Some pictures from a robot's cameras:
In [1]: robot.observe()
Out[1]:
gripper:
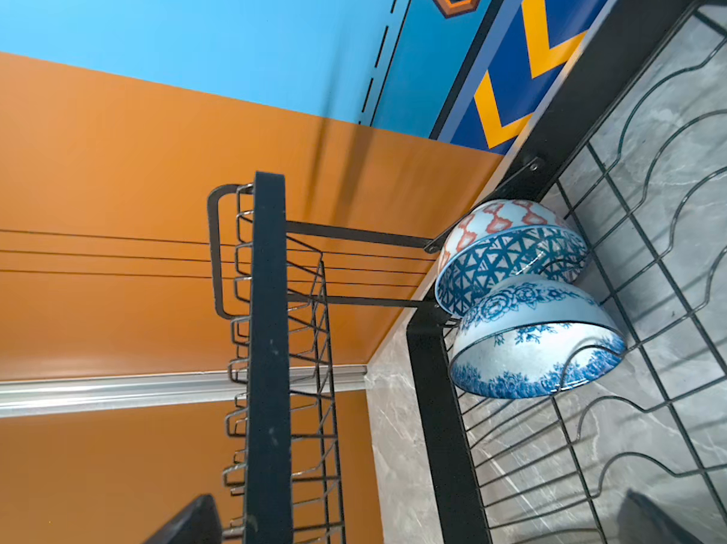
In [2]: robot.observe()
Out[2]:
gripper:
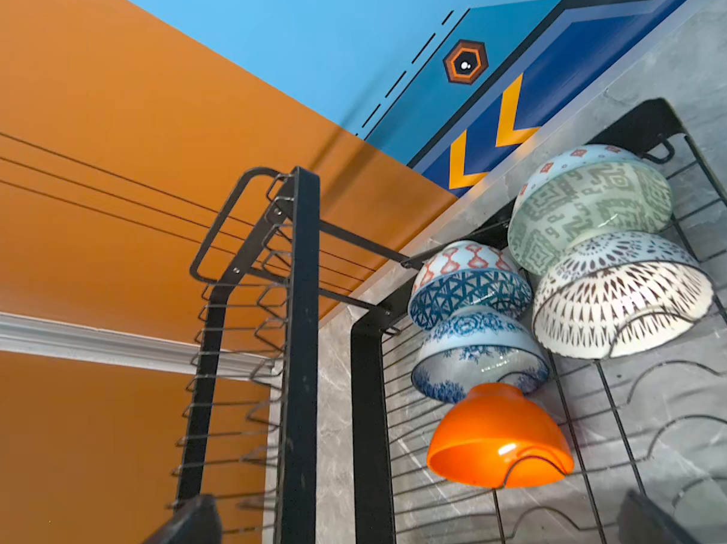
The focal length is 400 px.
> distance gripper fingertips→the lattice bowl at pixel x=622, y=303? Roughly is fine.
28 cm.
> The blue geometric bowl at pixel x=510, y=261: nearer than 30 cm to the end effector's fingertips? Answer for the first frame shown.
Yes.
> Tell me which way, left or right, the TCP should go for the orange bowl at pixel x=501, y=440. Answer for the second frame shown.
Right.
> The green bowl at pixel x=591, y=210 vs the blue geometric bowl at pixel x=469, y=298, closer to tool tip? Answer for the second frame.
The blue geometric bowl.
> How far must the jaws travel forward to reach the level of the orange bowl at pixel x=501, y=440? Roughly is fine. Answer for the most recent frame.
14 cm.
